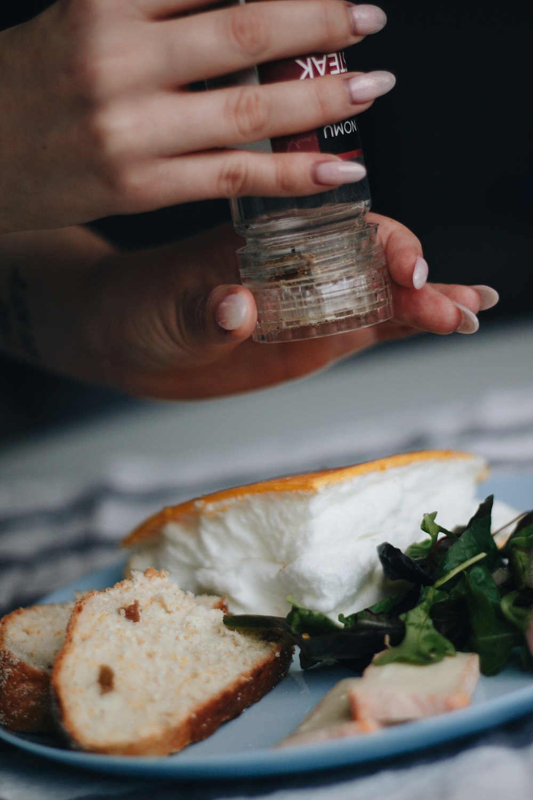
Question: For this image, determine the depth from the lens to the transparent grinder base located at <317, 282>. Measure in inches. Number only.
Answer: 16.4

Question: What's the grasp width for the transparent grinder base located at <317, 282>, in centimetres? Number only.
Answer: 4.7

